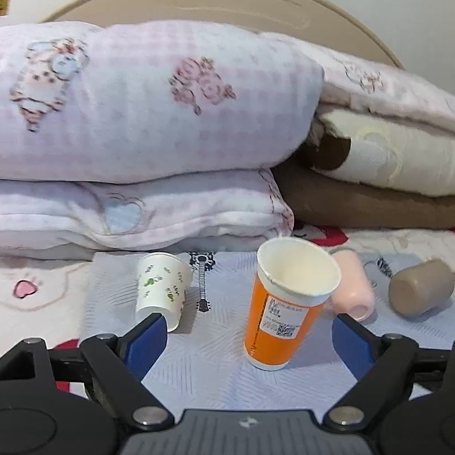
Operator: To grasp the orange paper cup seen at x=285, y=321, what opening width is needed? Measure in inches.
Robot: approximately 2.7 inches
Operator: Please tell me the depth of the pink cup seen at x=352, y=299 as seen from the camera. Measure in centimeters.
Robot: approximately 42.6 centimeters
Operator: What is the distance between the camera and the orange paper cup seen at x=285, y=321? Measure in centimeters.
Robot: approximately 30.9 centimeters
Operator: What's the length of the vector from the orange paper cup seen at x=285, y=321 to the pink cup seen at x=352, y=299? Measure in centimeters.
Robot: approximately 15.7 centimeters
